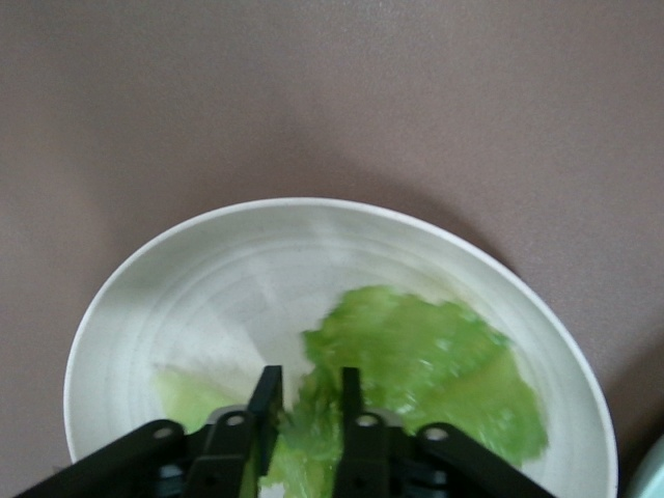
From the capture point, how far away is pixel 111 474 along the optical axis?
0.093 meters

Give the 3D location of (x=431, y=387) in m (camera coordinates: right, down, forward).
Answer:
(0.037, 0.052, 0.155)

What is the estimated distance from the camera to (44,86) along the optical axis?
17.1cm

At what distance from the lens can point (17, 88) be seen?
173 millimetres

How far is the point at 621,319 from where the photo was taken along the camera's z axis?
0.512 ft

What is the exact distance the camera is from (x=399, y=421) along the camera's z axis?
12.4 centimetres

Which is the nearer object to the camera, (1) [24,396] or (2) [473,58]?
(2) [473,58]

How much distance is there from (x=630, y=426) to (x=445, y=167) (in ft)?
0.437

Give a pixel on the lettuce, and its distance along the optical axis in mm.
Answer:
[426, 358], 155 mm

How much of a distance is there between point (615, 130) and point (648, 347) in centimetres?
8.6

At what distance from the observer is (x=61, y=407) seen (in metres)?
0.211

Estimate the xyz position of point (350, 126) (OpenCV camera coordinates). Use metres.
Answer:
(0.006, -0.049, 0.155)

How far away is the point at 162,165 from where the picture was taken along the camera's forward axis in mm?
171

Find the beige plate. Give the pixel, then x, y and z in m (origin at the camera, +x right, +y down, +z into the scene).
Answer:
(208, 270), at (-0.050, 0.007, 0.158)

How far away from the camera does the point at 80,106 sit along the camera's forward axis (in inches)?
6.70

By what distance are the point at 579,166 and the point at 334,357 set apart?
117 mm

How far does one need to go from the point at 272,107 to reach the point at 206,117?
0.028 metres

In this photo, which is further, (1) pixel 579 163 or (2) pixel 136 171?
(2) pixel 136 171

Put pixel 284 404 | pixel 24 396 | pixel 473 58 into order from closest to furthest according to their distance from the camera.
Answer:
1. pixel 473 58
2. pixel 284 404
3. pixel 24 396
